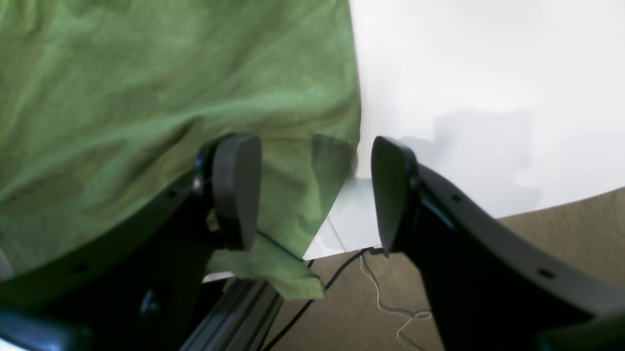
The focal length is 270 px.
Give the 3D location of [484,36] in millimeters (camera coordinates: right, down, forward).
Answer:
(89, -73, 138)

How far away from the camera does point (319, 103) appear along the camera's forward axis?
0.543 ft

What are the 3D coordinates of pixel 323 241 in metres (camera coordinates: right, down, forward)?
(0.008, 0.051, 0.207)

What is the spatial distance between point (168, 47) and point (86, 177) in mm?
119

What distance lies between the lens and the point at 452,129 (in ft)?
0.514

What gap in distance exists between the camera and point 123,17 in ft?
0.593

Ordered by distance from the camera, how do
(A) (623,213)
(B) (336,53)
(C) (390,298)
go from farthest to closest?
(C) (390,298) → (A) (623,213) → (B) (336,53)

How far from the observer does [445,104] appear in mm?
155

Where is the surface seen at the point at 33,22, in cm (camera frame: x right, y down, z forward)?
(-20.5, -11.3, 19.1)

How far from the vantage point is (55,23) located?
0.619ft

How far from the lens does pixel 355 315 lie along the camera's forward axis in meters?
1.166

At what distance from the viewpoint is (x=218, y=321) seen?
325 millimetres

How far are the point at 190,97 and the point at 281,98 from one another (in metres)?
0.060

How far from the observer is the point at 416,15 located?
5.74 inches

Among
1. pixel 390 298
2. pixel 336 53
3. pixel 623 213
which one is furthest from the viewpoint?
pixel 390 298

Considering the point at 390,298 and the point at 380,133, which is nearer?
the point at 380,133

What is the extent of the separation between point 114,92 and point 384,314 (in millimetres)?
1199

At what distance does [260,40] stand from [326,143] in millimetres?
76

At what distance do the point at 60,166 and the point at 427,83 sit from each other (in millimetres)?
267

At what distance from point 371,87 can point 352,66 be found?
1.7 cm

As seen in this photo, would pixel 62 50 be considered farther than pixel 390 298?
No

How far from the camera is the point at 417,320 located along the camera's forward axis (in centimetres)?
106.3
